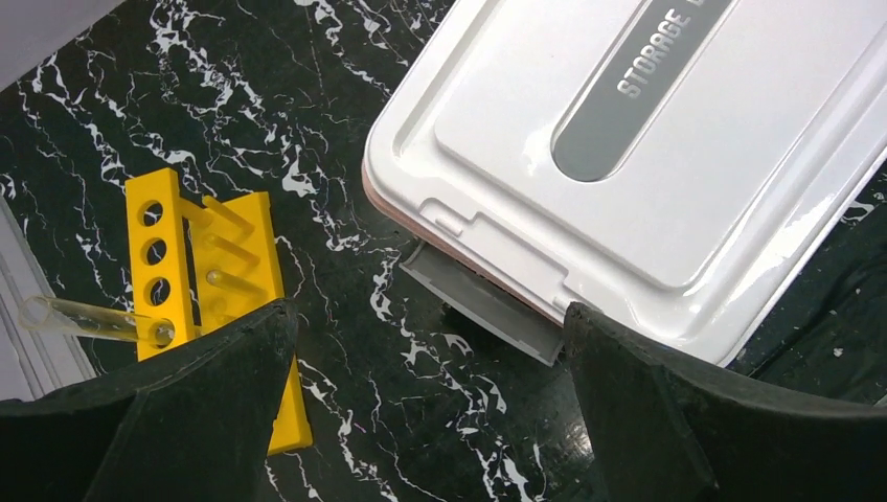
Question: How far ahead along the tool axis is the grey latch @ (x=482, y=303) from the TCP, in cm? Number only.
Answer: 6.0

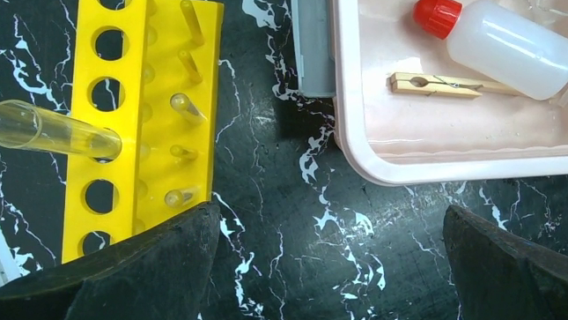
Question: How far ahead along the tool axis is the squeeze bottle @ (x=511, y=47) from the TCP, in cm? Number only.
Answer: 21.3

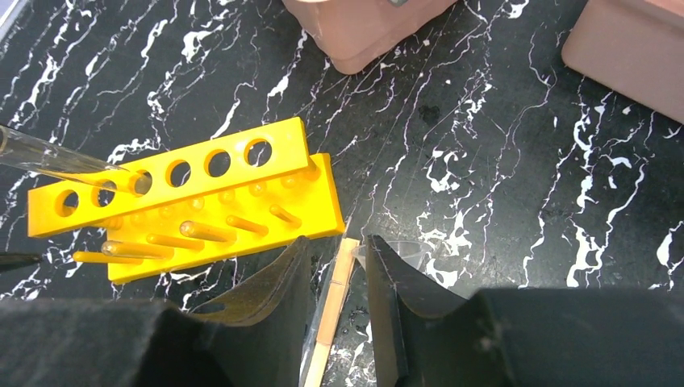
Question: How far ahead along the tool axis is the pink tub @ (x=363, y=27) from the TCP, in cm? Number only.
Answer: 20.4

